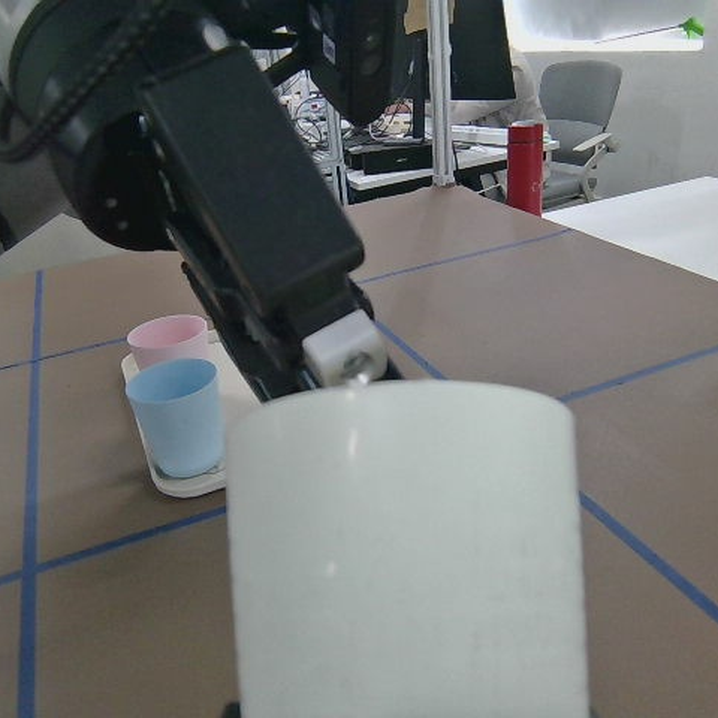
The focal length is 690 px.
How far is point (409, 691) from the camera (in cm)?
12.5
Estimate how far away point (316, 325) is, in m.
0.198
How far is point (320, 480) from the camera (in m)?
0.133
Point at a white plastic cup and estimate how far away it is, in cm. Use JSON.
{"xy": [407, 539], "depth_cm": 12.8}
